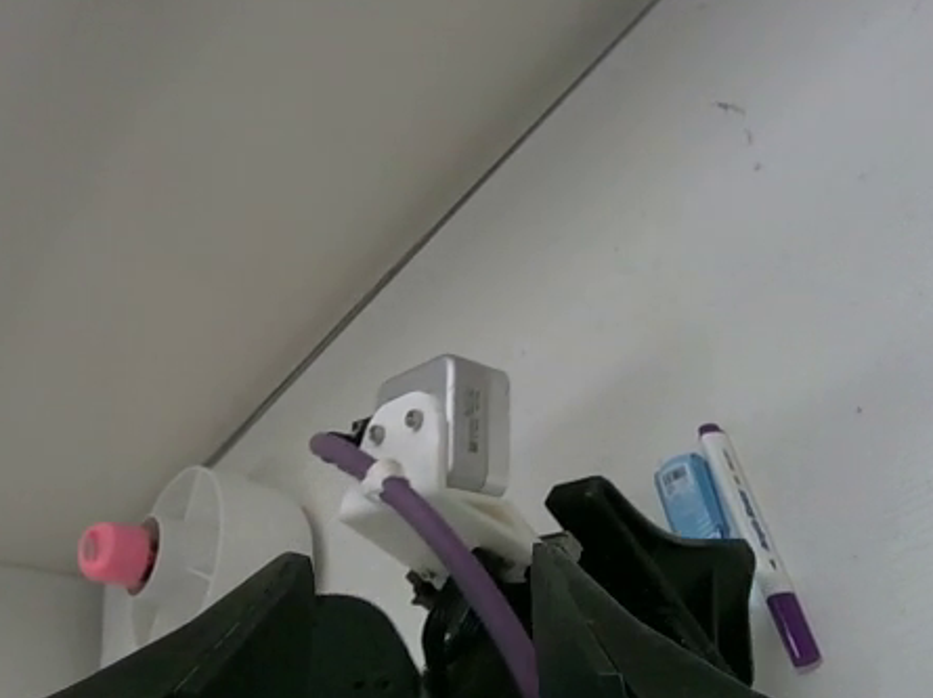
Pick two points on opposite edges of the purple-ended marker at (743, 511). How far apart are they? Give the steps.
Real size: about 12.5 cm
Endpoints: (706, 423), (810, 666)
Apparent size = sqrt((810 - 706)^2 + (666 - 423)^2) = 264 px
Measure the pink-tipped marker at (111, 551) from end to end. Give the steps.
Real size: about 5.4 cm
Endpoints: (79, 542), (152, 563)
Apparent size = sqrt((152 - 79)^2 + (563 - 542)^2) = 76 px
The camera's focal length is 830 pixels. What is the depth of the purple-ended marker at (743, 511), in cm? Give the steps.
Distance = focal length * real size / apparent size = 830 * 12.5 / 264 = 39.3 cm
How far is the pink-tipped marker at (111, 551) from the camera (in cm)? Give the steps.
Distance = focal length * real size / apparent size = 830 * 5.4 / 76 = 59.0 cm
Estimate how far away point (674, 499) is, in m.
0.41
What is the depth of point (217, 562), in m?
0.57
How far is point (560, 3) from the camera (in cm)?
54.9
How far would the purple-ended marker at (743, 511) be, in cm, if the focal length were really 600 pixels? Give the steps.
Distance = focal length * real size / apparent size = 600 * 12.5 / 264 = 28.4 cm
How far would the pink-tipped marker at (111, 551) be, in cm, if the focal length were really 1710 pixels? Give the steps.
Distance = focal length * real size / apparent size = 1710 * 5.4 / 76 = 121.5 cm
